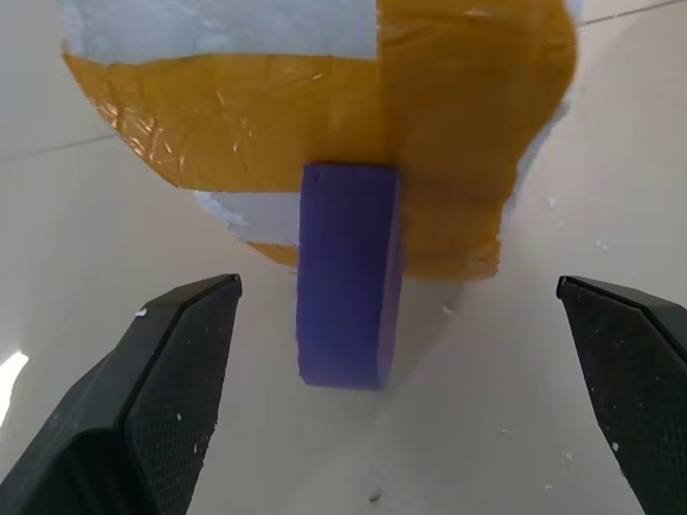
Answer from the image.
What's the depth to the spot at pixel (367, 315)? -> Looks like 4 inches.
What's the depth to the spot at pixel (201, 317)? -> Looks like 3 inches.
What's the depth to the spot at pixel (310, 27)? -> Looks like 3 inches.
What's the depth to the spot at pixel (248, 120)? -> Looks like 4 inches.
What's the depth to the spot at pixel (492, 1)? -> Looks like 3 inches.
